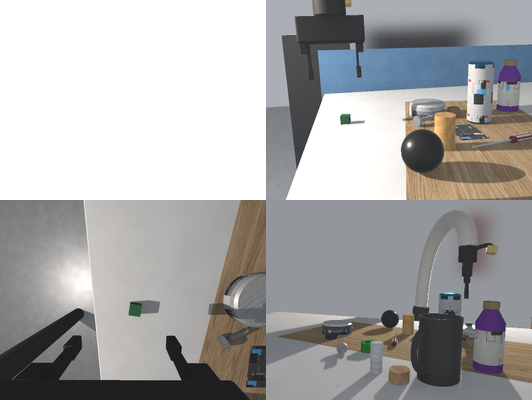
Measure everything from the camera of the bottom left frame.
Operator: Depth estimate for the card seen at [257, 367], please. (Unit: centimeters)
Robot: 28.6
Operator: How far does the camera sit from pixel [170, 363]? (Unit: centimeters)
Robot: 28.4
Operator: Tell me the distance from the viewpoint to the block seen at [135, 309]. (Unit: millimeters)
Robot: 247
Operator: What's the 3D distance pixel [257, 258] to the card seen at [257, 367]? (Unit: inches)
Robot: 7.9
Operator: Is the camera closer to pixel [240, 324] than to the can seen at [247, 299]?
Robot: Nope
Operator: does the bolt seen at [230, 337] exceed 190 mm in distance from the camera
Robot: Yep
